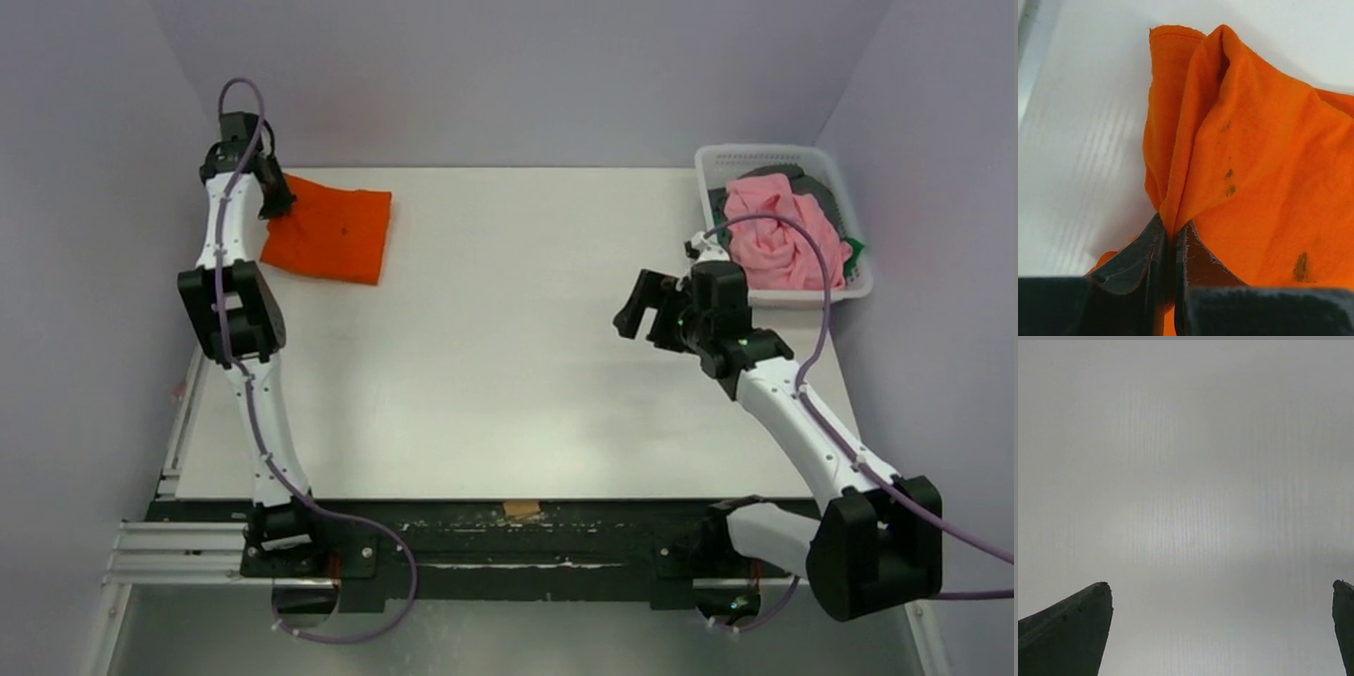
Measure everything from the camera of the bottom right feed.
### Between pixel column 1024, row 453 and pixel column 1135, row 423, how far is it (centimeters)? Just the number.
12.3

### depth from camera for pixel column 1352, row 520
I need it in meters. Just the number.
0.240

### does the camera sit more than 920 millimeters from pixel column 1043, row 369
No

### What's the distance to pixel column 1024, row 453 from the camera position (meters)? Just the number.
0.377

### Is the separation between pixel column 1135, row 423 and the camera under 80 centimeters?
Yes

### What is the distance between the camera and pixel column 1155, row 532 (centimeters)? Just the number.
30.8

